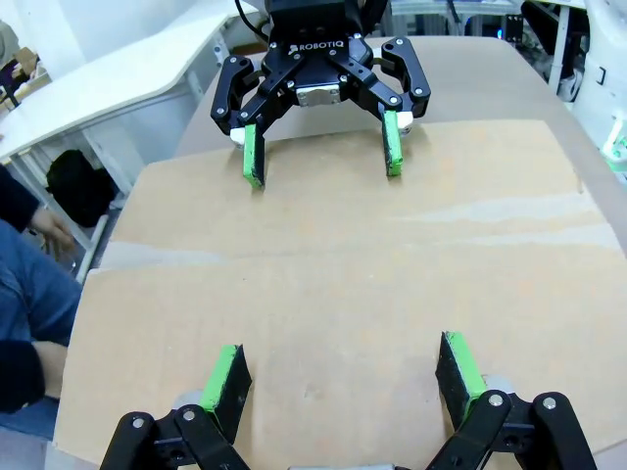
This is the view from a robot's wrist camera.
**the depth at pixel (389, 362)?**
0.142 metres.

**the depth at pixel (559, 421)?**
0.071 metres.

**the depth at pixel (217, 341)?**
0.162 metres.

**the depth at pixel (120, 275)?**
0.200 metres.

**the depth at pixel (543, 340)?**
0.133 metres.

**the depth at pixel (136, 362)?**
0.160 metres.

